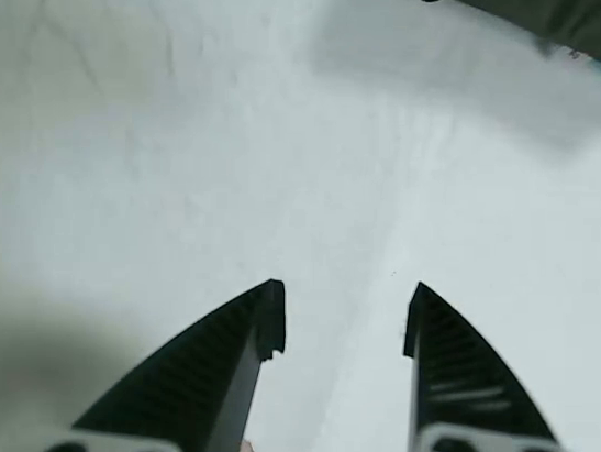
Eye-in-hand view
The dark green shirt at (x=543, y=7) appears at a camera distance of eight inches.
The distance separating the dark green shirt at (x=543, y=7) and point (x=75, y=42) is roughly eight inches.
The camera is separated from point (x=242, y=51) by nine inches.
